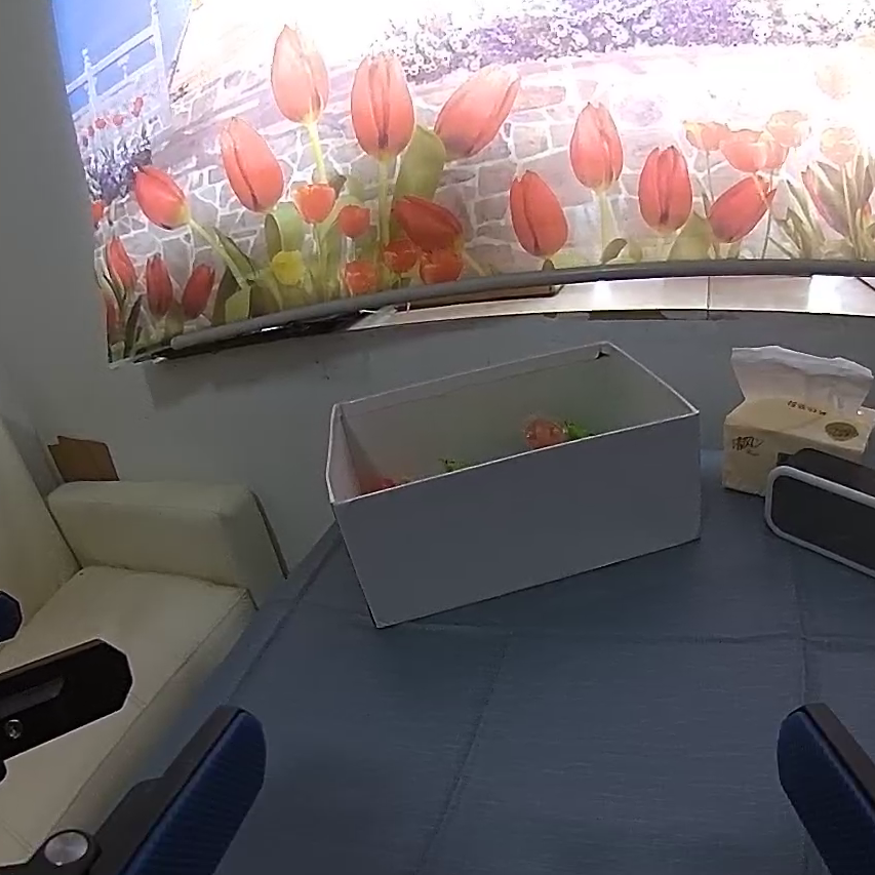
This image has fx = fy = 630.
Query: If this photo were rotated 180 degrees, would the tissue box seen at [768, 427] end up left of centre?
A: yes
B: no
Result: A
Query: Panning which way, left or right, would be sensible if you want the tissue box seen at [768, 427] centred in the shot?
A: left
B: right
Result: B
